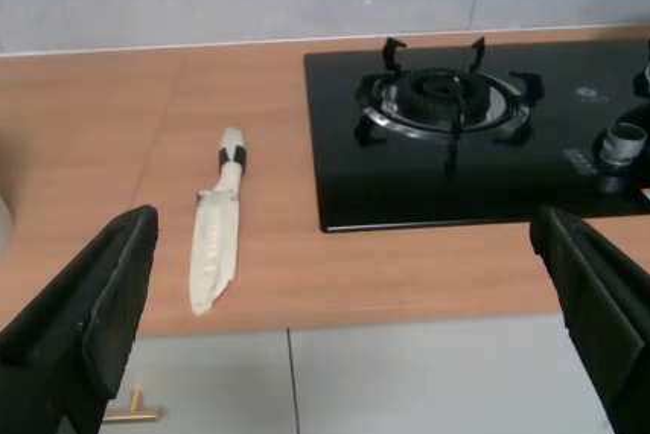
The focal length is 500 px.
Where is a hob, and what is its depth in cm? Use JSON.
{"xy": [512, 125], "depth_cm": 54.2}
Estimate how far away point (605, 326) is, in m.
0.094
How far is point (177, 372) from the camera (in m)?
0.419
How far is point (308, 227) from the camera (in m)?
0.432
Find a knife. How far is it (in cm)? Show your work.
Position in the image: (216, 232)
Endpoints: (195, 219), (238, 223)
Size in pixels = √((238 - 195)² + (223 - 219)²) = 43 px
True size ≈ 3.8 cm
Distance = focal length × true size / size in pixels = 500 × 3.8 / 43 = 44.2 cm
